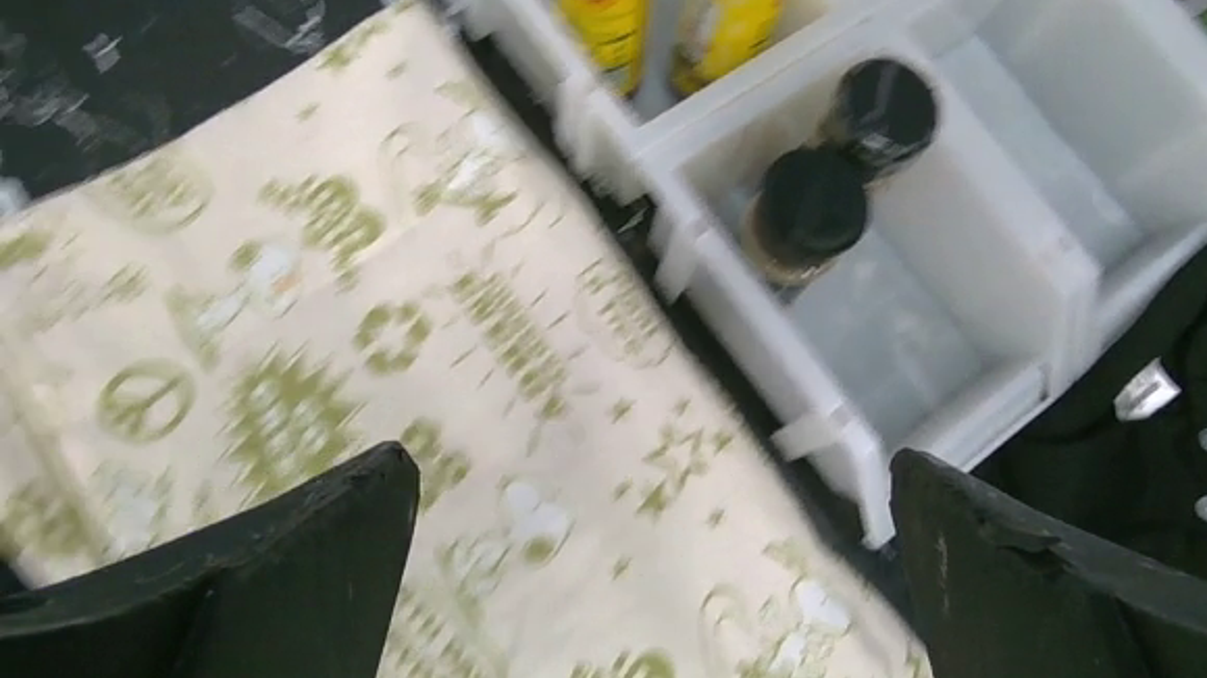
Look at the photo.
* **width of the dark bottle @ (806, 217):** 5.1 cm
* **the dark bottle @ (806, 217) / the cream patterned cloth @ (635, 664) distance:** 17.3 cm
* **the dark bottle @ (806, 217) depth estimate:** 28.1 cm
